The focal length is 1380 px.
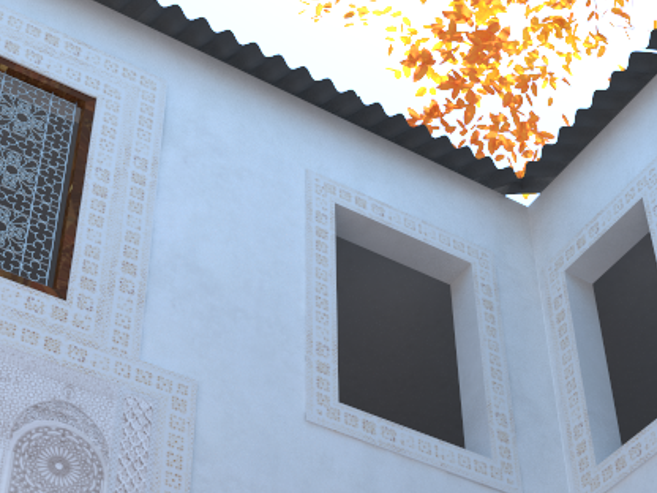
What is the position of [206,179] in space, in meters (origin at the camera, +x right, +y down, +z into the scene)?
(-0.44, -0.24, 5.03)

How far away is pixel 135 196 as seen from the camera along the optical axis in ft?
15.6

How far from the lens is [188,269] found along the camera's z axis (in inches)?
185

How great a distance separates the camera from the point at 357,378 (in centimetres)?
694

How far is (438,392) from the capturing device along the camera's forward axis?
23.0 feet

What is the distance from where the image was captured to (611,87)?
5.60 m

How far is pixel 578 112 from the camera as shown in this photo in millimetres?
5723

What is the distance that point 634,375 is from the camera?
22.8 ft

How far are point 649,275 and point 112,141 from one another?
2.77m

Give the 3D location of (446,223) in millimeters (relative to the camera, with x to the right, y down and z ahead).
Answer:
(483, -90, 5682)

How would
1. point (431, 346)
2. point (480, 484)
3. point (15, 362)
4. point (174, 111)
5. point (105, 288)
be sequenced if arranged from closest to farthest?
point (15, 362) < point (105, 288) < point (480, 484) < point (174, 111) < point (431, 346)

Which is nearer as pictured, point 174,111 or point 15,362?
point 15,362

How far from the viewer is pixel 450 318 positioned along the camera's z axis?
662 cm

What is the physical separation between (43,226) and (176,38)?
114cm

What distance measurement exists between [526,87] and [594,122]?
4418mm

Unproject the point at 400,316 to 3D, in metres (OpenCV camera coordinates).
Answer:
(0.35, 0.34, 6.61)

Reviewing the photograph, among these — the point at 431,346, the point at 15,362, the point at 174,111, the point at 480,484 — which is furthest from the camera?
the point at 431,346

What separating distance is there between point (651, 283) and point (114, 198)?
2.86 meters

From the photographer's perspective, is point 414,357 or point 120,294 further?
point 414,357

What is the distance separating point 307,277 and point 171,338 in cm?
72

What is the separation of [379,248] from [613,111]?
1.20 metres

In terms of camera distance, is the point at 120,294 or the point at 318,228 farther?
the point at 318,228

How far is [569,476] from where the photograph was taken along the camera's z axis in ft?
16.6
